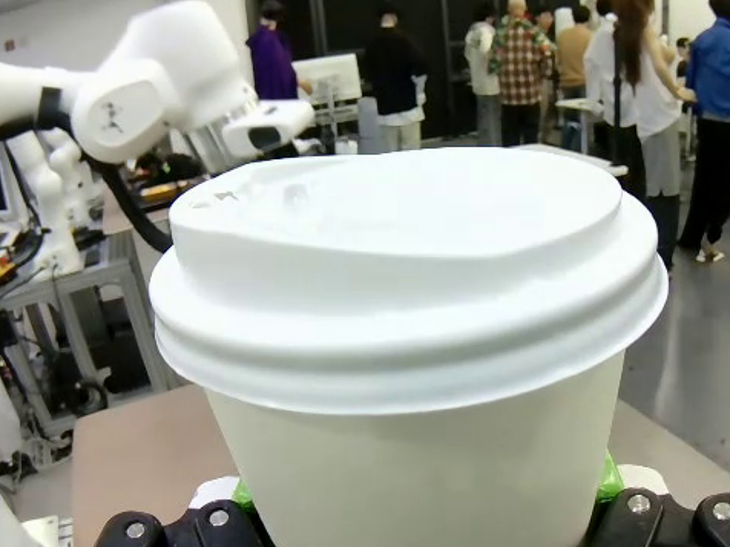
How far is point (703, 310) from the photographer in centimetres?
260.5

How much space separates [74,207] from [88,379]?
0.924m

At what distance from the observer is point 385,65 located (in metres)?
4.129

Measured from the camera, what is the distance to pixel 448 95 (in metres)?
7.047

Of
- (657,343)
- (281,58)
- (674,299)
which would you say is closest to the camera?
(657,343)

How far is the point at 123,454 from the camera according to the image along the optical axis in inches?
30.16

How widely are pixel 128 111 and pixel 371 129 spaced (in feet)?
14.033

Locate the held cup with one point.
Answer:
(413, 360)

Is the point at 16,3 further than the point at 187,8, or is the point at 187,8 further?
the point at 16,3

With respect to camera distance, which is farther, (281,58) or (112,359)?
(281,58)

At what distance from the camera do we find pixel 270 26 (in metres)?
4.103

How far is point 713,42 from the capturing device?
8.517ft

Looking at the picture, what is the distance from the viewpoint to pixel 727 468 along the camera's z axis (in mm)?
1602

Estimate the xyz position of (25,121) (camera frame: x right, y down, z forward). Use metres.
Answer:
(-0.355, -0.157, 0.492)

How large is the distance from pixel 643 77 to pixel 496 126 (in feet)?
8.750

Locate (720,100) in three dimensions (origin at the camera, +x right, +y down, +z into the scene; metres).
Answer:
(2.049, -1.023, 2.677)

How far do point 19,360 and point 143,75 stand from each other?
197.6 centimetres

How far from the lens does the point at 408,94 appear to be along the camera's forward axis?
4.207 m
